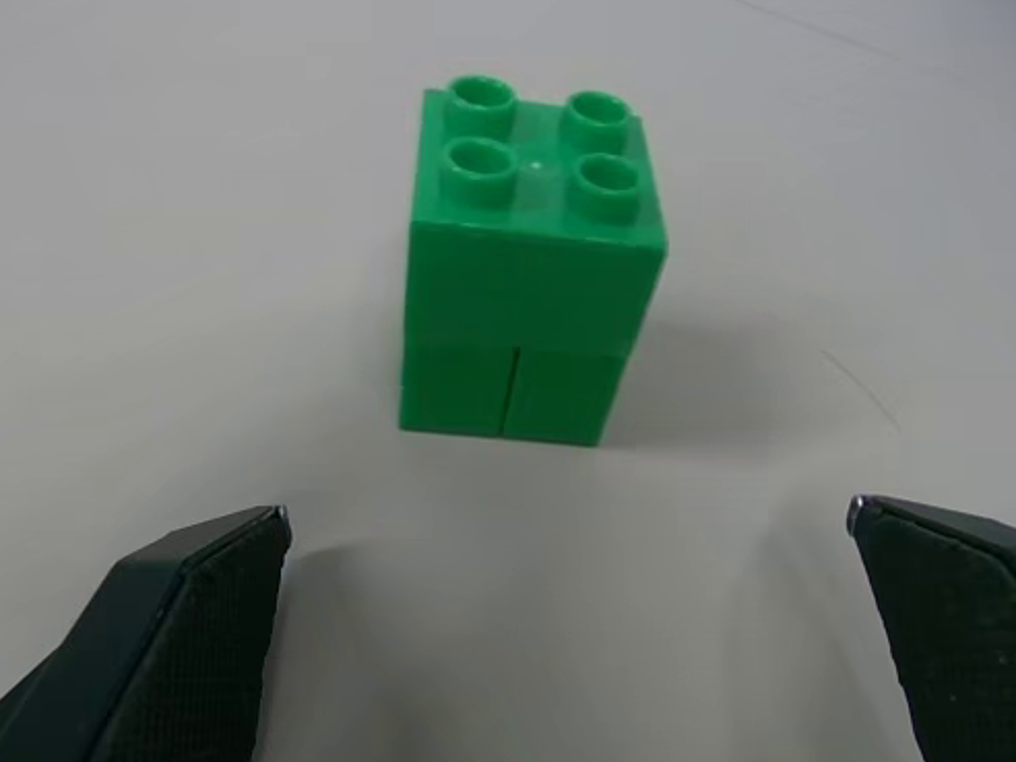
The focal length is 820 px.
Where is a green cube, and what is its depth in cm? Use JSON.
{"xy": [531, 279], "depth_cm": 10.2}
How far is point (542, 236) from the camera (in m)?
0.097
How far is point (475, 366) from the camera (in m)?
0.113
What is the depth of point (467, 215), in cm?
9.6
